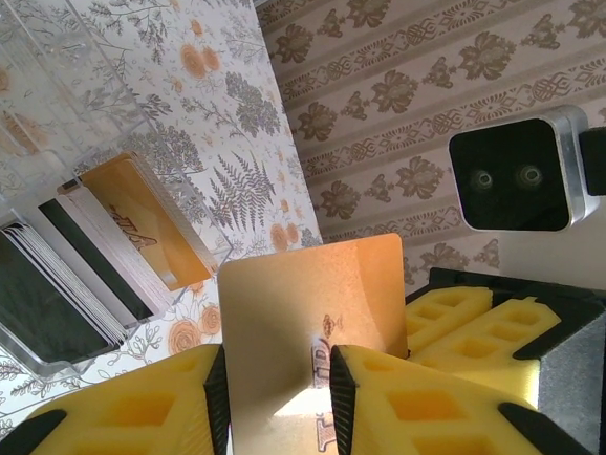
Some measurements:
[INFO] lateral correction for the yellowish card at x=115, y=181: 8.8 centimetres left
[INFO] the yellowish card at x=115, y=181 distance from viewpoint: 22.0 centimetres
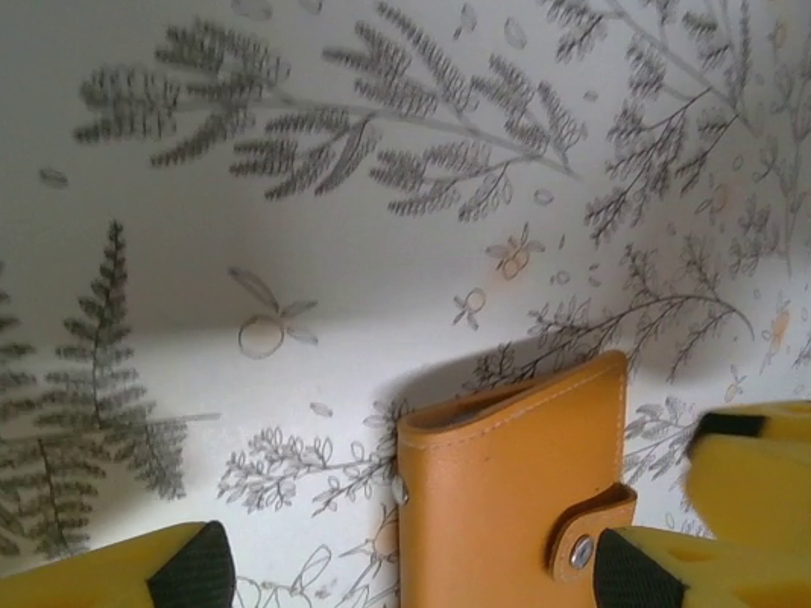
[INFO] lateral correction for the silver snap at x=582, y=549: 4.2 centimetres right
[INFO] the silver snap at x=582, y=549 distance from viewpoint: 16.3 centimetres
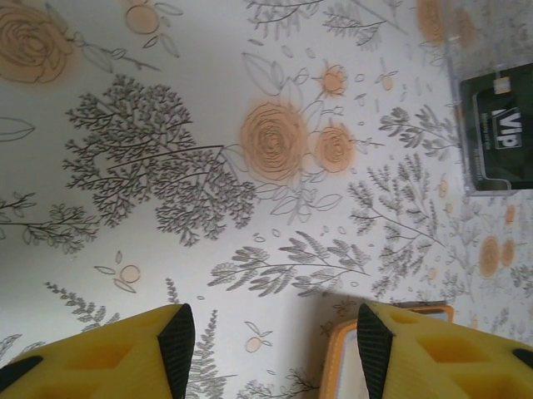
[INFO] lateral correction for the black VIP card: 17.2 centimetres right
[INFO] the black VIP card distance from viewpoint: 24.5 centimetres
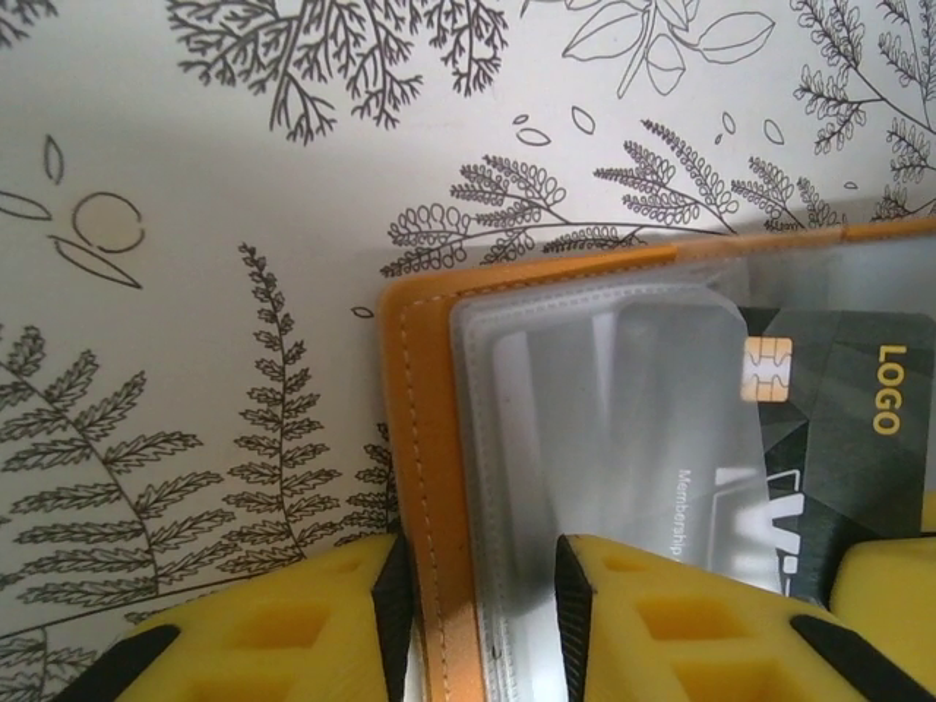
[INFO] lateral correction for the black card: 6.7 centimetres right
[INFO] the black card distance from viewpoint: 10.6 centimetres
